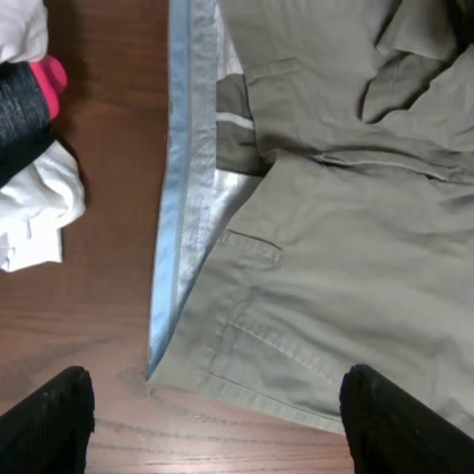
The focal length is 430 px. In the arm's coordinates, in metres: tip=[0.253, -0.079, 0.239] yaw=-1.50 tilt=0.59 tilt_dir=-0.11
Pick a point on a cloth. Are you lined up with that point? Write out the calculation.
Cloth: pixel (421, 257)
Going straight down, the gripper lands at: (177, 317)
Offset right in the picture: about 0.211 m
Offset up in the picture: about 0.053 m
Picture right, in the arm's axes = (cos(yaw), sin(yaw)) = (cos(-1.50), sin(-1.50)) = (0.071, -0.997)
Picture up, in the arm's axes = (-sin(yaw), cos(yaw)) = (0.997, 0.071)
Move = offset right * picture right + offset up * picture up = 0.211 * (0.071, -0.997) + 0.053 * (0.997, 0.071) = (0.068, -0.207) m
Target = tip + move = (0.253, -0.079) + (0.068, -0.207) = (0.321, -0.286) m
Length of the move = sqrt(0.068^2 + (-0.207)^2) = 0.218 m
Lined up (within 0.02 m)? 0.218 >= 0.02, so no
